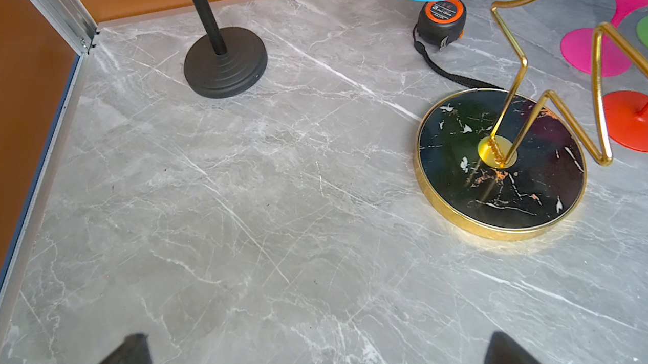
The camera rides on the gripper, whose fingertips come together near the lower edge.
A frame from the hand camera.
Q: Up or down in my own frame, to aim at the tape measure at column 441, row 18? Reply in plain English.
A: Move up in the image.
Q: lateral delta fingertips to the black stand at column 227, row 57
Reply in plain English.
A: Looks like 12.1 cm to the left.
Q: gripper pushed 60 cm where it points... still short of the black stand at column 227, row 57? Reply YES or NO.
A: NO
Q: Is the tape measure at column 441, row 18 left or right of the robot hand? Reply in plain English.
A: For the tape measure at column 441, row 18, it's right.
